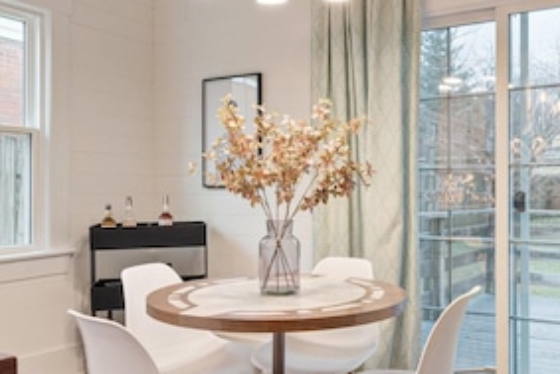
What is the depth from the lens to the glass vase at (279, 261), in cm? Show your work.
Edge pixels: (279, 219), (279, 295)
Physical size parallel to the image plane ≈ 29.5 cm
Size in the image = 295 − 219 = 76 px
Focal length ≈ 630 px
Distance from the camera = focal length × physical size ÷ size in the image = 630 × 29.5 ÷ 76 = 244.5 cm
